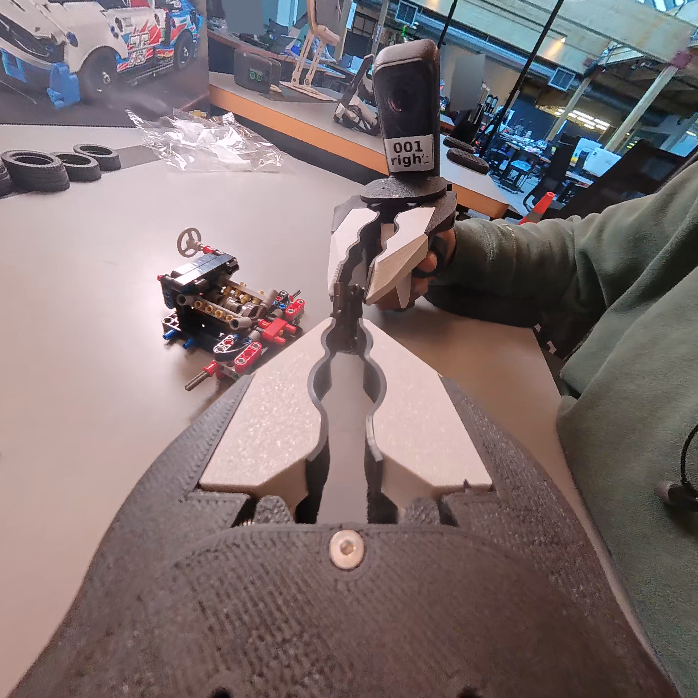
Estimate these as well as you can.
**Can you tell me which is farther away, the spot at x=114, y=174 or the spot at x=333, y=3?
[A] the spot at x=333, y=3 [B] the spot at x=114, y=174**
A

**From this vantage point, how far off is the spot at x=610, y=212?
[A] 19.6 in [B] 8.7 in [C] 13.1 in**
C

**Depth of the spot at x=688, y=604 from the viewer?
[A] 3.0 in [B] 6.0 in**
B

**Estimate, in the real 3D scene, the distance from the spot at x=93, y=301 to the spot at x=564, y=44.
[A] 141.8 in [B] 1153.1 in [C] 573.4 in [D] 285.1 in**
D

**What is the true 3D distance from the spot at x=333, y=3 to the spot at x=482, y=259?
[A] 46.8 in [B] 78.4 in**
A

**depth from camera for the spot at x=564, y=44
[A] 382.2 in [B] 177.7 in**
B

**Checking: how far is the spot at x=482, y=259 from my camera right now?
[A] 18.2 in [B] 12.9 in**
B

